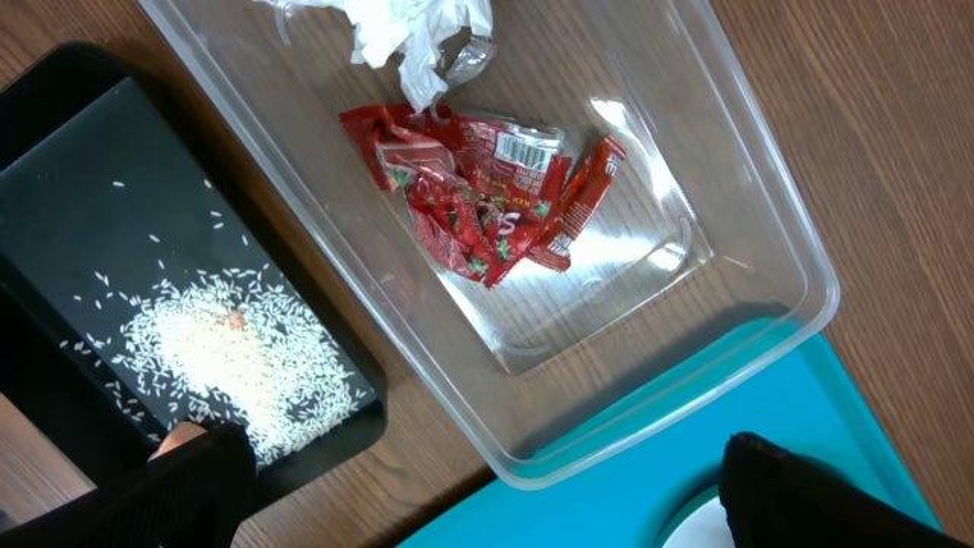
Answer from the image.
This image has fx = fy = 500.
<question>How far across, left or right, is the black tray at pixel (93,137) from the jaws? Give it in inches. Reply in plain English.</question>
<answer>The lateral shift required before the jaws line up with the black tray is 9.2 in to the left.</answer>
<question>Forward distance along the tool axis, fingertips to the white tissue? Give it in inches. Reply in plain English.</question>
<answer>The approach-axis offset between the TCP and the white tissue is 7.7 in.</answer>
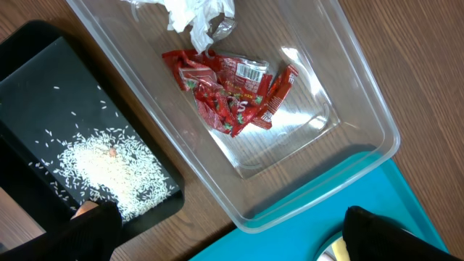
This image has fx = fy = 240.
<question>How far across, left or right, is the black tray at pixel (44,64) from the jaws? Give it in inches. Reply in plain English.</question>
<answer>The lateral shift required before the jaws line up with the black tray is 9.2 in to the left.</answer>
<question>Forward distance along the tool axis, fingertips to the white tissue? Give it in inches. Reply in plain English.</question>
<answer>The approach-axis offset between the TCP and the white tissue is 7.7 in.</answer>
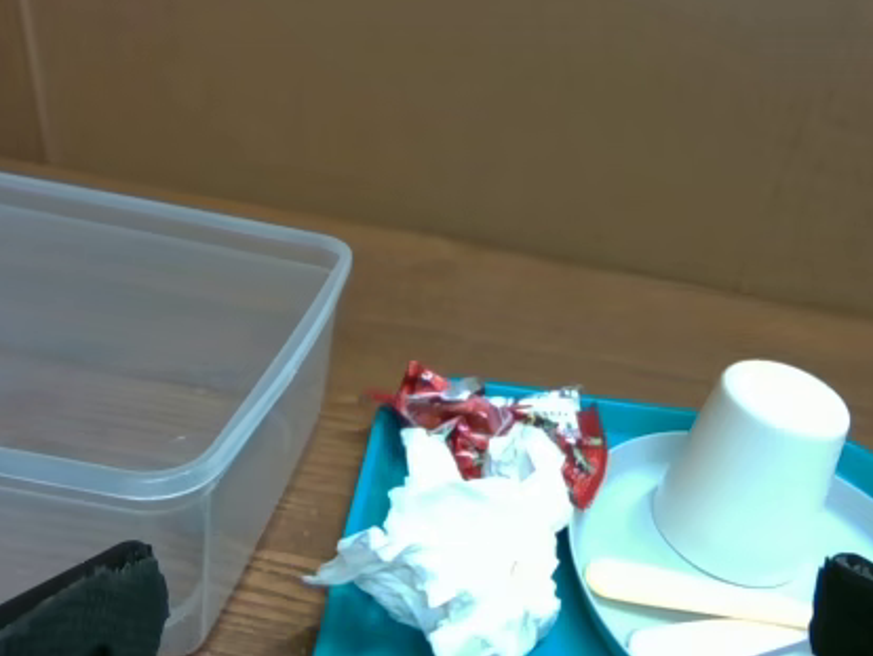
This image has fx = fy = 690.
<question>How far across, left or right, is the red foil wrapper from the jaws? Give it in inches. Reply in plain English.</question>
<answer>The lateral shift required before the jaws line up with the red foil wrapper is 0.9 in to the left.</answer>
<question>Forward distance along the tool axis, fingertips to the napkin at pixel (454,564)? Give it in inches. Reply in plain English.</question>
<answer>The approach-axis offset between the TCP and the napkin is 4.4 in.</answer>
